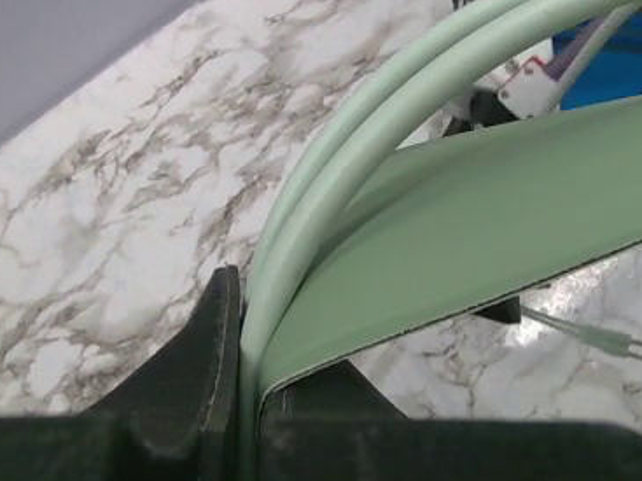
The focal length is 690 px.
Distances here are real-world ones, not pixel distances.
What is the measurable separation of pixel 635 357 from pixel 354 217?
0.50m

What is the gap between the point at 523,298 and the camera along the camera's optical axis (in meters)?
0.57

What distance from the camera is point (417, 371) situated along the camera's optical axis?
560 millimetres

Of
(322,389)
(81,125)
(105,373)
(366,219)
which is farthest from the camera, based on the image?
(81,125)

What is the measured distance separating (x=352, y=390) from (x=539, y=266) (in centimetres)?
2.9

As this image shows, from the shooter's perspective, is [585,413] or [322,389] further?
[585,413]

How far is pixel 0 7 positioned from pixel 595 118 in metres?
0.65

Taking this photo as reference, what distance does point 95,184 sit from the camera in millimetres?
683

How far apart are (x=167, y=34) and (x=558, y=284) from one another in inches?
19.09

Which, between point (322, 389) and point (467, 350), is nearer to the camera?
point (322, 389)

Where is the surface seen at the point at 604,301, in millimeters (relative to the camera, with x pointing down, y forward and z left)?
(49, 557, -227)

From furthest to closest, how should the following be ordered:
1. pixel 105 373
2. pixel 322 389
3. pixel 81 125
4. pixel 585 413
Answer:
pixel 81 125 > pixel 105 373 > pixel 585 413 > pixel 322 389

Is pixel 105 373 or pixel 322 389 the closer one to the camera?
pixel 322 389

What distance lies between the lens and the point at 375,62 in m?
0.68

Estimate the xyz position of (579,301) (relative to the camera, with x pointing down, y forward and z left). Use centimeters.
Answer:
(4.9, 56.0, -20.8)

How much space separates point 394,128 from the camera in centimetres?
9.8

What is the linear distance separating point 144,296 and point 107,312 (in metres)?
0.04

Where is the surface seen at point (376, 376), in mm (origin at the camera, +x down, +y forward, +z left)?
(110, 564, -45)

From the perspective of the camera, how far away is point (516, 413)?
53.6cm

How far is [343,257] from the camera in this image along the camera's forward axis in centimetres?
10.4

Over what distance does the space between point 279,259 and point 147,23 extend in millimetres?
712

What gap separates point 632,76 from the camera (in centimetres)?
58.7

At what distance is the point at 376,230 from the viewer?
106 millimetres
